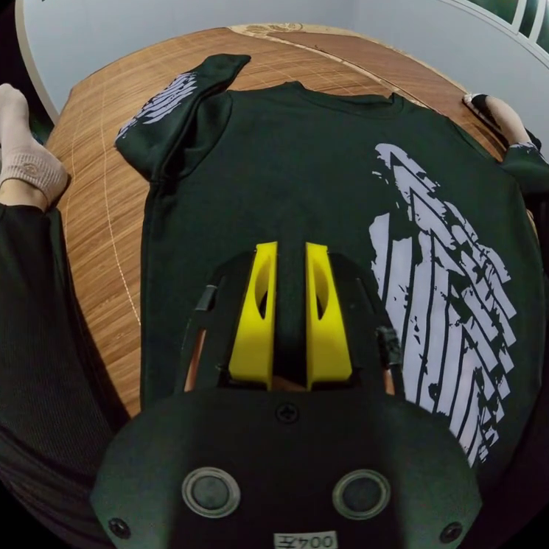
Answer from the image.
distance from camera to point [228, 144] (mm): 234
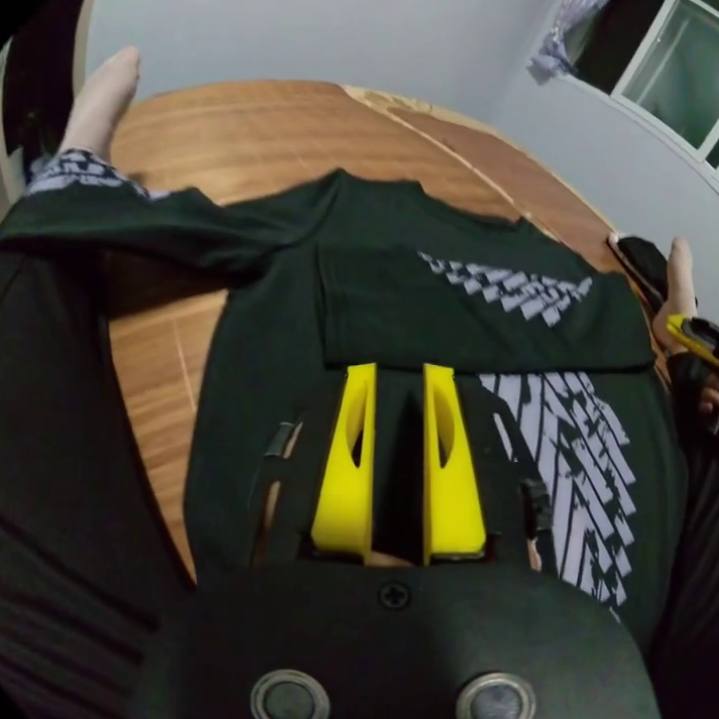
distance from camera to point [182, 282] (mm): 244
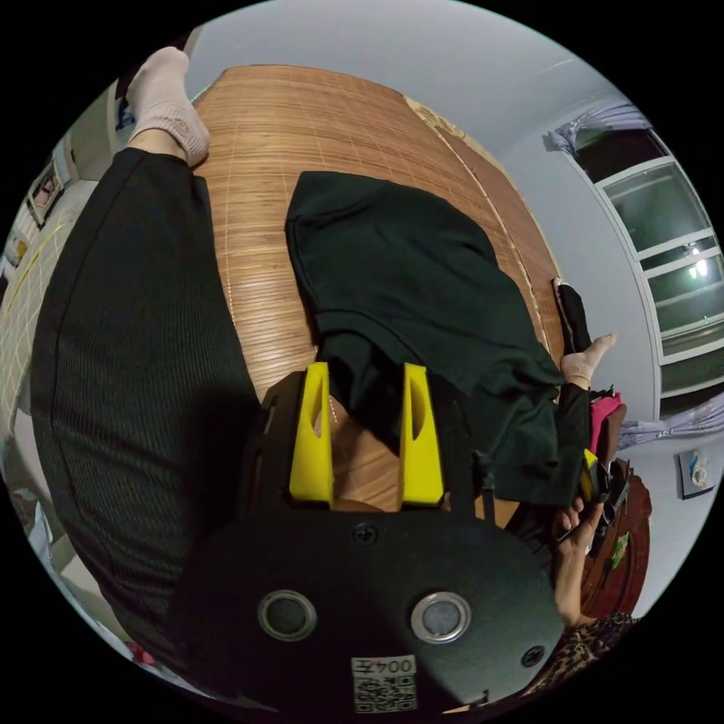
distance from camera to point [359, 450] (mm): 219
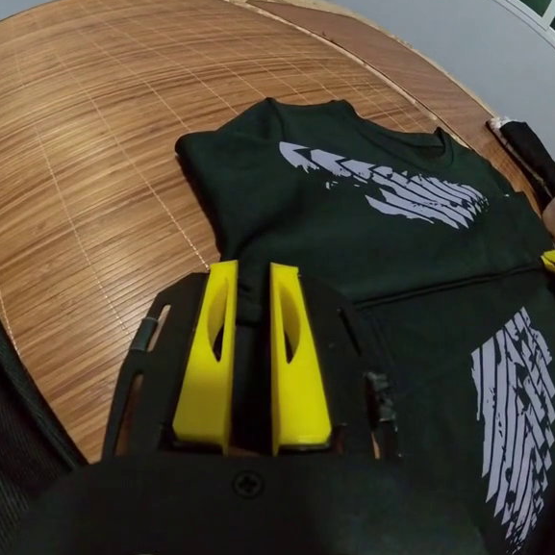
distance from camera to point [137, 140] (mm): 228
